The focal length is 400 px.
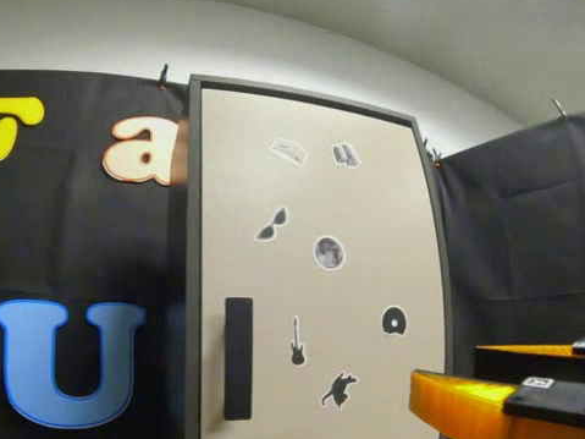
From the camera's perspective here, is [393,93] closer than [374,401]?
No

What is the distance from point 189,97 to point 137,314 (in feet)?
1.742

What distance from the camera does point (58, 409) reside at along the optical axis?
596mm

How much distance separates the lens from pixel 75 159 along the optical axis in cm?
83.7

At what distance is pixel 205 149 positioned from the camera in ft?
1.647

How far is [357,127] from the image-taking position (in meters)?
0.615

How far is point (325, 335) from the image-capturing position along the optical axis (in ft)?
1.500

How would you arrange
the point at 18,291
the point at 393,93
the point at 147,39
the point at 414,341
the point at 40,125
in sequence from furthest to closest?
the point at 393,93, the point at 147,39, the point at 40,125, the point at 18,291, the point at 414,341

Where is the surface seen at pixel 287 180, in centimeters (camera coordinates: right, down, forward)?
(-0.5, -5.9, 52.4)

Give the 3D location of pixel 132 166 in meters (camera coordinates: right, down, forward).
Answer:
(-0.383, -0.160, 0.905)

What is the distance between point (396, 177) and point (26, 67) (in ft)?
3.472

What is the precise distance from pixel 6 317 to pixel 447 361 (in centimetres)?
82.6

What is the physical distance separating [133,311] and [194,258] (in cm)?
43.9

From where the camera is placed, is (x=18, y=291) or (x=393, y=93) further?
(x=393, y=93)

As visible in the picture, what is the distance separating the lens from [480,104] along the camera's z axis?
226.1cm

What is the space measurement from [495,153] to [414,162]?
2.937ft

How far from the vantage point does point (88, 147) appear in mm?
868

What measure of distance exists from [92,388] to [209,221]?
529mm

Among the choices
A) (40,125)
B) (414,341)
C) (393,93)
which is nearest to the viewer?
(414,341)

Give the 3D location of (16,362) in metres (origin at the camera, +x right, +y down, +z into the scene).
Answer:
(-0.550, 0.312, 0.591)

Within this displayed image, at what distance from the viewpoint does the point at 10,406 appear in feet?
1.791

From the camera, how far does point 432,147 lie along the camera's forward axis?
1666 mm

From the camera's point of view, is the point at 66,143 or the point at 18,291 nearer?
the point at 18,291
